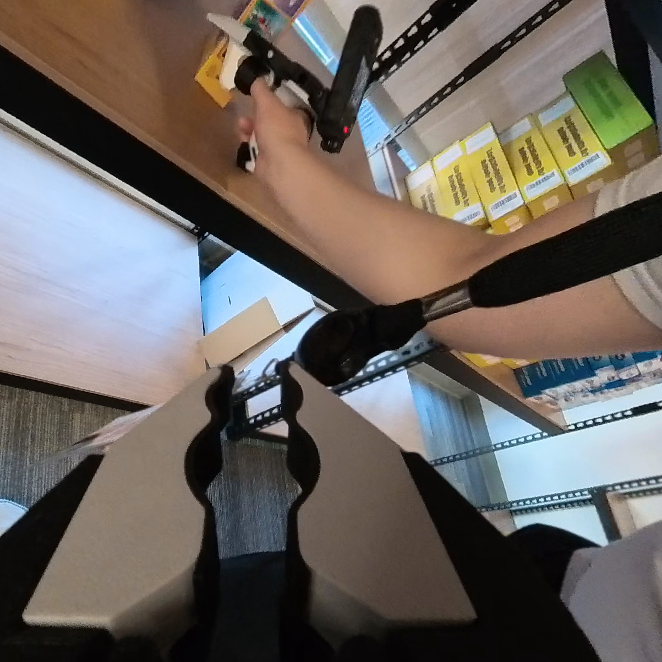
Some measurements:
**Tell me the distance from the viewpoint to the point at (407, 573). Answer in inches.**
Depth: 2.6 in.

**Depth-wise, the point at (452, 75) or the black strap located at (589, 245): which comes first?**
Looks like the black strap located at (589, 245).

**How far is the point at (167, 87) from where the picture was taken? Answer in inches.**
I'd say 20.1 in.

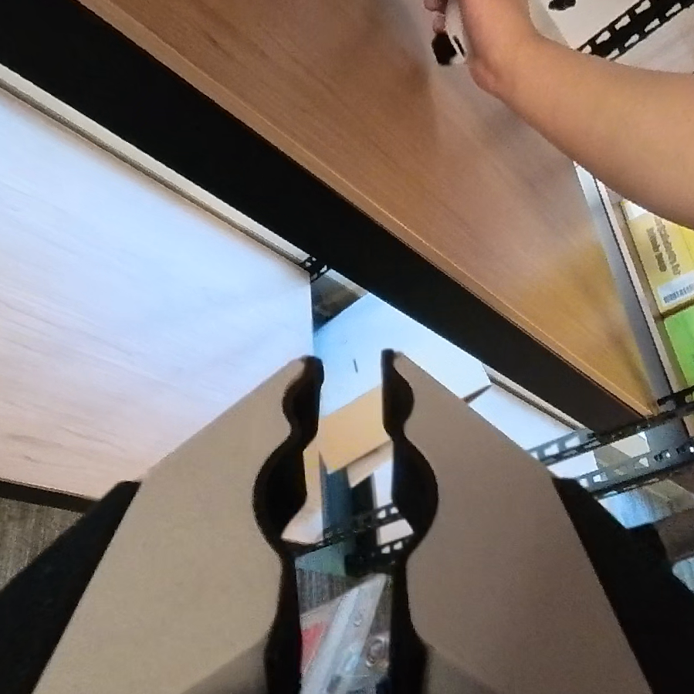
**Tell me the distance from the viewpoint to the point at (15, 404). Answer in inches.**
Depth: 30.1 in.

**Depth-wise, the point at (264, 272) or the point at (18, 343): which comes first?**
Looks like the point at (18, 343).

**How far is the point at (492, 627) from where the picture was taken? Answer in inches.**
I'd say 2.7 in.

